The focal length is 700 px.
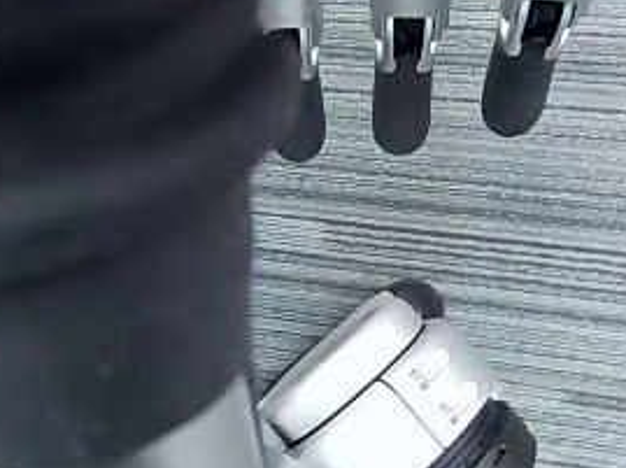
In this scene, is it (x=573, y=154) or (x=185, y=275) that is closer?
(x=185, y=275)

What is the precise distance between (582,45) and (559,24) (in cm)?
49.3

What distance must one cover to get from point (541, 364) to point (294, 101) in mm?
554

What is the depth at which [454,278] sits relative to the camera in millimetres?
598

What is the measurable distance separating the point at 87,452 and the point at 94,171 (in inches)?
1.03

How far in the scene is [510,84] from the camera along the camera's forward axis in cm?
18.4

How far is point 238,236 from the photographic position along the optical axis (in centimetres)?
6.7

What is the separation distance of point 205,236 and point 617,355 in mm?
575

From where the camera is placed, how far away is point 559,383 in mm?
569

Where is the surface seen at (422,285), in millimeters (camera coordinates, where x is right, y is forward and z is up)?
(92, 589, -44)

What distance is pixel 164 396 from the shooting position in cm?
6.1

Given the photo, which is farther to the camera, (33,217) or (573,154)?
(573,154)

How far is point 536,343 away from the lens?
1.896 ft

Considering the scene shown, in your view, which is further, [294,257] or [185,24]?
[294,257]

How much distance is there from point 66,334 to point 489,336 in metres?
0.561

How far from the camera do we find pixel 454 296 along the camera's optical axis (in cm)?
59.5

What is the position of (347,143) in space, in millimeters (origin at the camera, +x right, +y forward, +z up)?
(31, 632, 79)

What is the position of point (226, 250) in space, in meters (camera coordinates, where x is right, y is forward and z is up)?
(-0.008, 0.064, -0.002)

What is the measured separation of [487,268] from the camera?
595mm

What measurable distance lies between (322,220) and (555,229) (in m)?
0.198

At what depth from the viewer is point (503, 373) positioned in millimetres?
578
